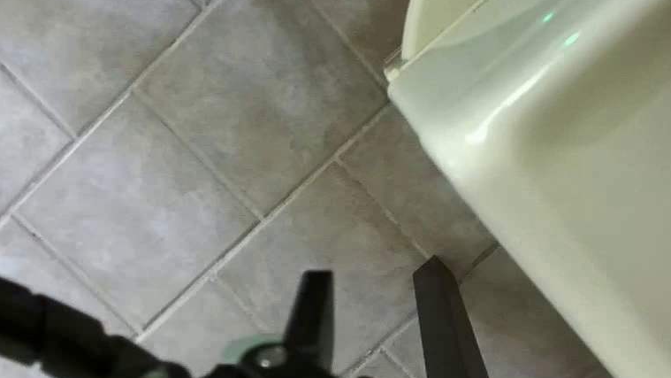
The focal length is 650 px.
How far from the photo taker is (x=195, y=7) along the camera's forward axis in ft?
3.580

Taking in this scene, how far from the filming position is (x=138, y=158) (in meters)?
1.148

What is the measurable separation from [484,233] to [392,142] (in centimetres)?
23.1

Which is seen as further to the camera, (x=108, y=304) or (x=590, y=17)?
(x=108, y=304)

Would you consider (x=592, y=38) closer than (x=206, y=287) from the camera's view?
Yes

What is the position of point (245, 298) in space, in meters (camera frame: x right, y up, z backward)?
(-0.163, -0.200, -1.183)

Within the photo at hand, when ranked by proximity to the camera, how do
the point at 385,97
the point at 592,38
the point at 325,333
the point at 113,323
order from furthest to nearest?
the point at 113,323
the point at 385,97
the point at 592,38
the point at 325,333

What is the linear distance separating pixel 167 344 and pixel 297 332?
1.160 meters

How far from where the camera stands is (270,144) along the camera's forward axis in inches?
44.08

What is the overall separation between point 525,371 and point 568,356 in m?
0.084

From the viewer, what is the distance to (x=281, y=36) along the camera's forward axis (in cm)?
108.2

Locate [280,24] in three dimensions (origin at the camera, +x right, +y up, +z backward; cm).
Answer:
(-8.7, 26.5, -107.9)

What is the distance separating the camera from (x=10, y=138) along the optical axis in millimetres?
1164

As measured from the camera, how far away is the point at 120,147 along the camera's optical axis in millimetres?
1147

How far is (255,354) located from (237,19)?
102.6cm

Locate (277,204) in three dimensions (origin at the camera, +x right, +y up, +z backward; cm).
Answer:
(-10.0, -2.7, -114.1)

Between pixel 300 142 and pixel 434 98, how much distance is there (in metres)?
0.901

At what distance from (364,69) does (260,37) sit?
177mm

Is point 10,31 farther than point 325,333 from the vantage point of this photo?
Yes

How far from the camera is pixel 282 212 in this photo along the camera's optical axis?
3.753ft

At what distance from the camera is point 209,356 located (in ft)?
3.985

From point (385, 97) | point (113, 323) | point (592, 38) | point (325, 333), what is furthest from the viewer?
point (113, 323)

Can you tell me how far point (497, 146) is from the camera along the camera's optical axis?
174 millimetres
